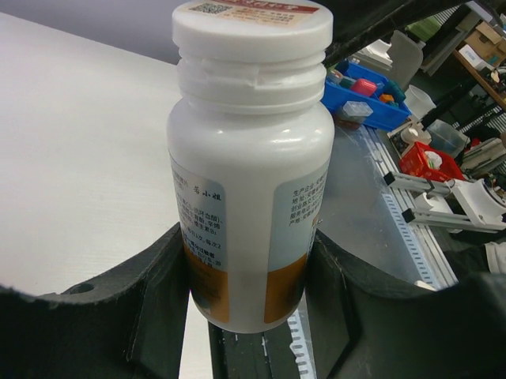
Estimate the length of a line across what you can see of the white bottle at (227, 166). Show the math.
Actual size ≈ 4.4 cm
Endpoints: (172, 166), (327, 166)
Apparent size = 327 - 172 = 155 px
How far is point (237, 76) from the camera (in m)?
0.069
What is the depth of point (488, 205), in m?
0.871
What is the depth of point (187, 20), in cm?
6.9
